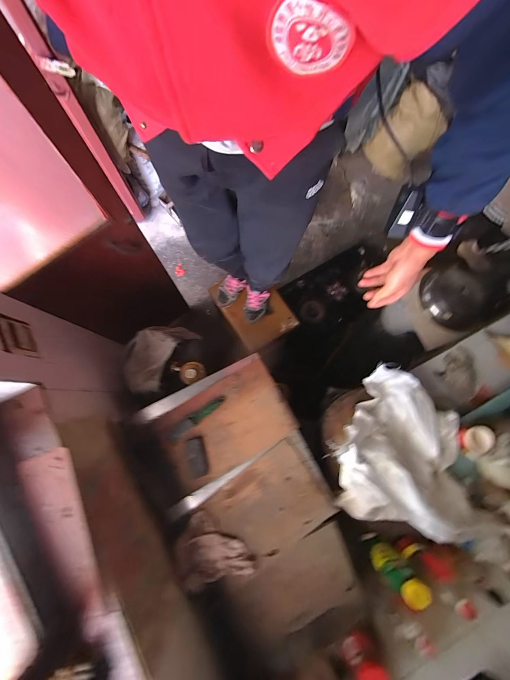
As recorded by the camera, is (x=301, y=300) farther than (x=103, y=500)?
Yes

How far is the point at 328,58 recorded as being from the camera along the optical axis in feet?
0.540

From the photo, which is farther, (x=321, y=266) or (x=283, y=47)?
(x=321, y=266)

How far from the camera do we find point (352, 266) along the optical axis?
1.634 metres

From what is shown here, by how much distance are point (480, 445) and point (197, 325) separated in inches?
53.27

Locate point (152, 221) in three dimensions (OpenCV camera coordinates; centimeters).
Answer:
(-64.2, -74.7, 169.2)

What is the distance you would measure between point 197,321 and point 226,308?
1.570 feet

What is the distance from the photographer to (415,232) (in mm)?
411

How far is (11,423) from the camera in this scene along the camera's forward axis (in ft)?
1.991

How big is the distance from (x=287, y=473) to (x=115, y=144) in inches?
63.28

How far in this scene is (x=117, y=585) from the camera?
54.5 cm

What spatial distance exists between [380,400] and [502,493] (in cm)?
43.4

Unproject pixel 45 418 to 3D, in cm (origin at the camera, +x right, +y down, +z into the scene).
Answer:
(-45.5, 17.0, 58.6)

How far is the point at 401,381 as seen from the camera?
90.1 centimetres

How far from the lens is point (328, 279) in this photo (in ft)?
5.211

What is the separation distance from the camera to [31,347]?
620 millimetres

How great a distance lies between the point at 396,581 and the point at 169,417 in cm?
78.3

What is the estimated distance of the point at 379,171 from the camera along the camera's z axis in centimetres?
181.9

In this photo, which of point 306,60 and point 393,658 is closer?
point 306,60

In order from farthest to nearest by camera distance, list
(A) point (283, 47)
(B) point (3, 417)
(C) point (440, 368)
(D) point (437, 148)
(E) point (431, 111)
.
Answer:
(E) point (431, 111) > (C) point (440, 368) > (B) point (3, 417) > (D) point (437, 148) > (A) point (283, 47)

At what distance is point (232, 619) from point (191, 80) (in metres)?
1.090

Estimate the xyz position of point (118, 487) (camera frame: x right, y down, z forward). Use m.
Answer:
(-0.348, 0.375, 0.685)

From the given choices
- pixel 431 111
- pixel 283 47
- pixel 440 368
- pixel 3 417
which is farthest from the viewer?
pixel 431 111
